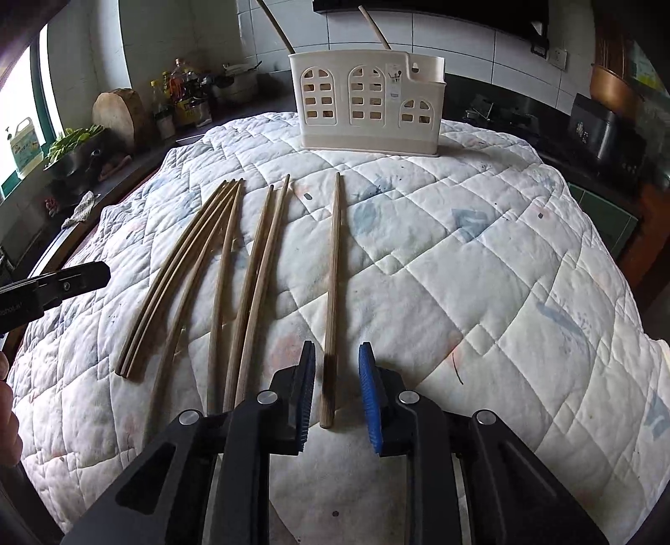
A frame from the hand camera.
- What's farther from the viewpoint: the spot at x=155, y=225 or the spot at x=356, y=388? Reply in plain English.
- Between the spot at x=155, y=225 and the spot at x=356, y=388, the more distant from the lens is the spot at x=155, y=225.
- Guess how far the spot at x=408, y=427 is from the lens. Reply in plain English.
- The estimated depth of the spot at x=408, y=427 from the camera is 0.069 m.
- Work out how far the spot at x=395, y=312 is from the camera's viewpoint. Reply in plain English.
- The spot at x=395, y=312 lies at roughly 0.152 m from the camera.
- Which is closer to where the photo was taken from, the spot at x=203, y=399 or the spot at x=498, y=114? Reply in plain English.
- Checking the spot at x=203, y=399 against the spot at x=498, y=114, the one with less depth is the spot at x=203, y=399.
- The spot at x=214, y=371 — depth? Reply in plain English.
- From where the picture was taken, the spot at x=214, y=371 is about 0.130 m away.
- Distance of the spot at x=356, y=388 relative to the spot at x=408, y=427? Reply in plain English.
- Going straight from the spot at x=408, y=427 to the spot at x=356, y=388 covers 0.057 m.
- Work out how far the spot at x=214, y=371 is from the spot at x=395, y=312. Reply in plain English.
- The straight-line distance between the spot at x=214, y=371 and the spot at x=395, y=312 is 0.112 m.
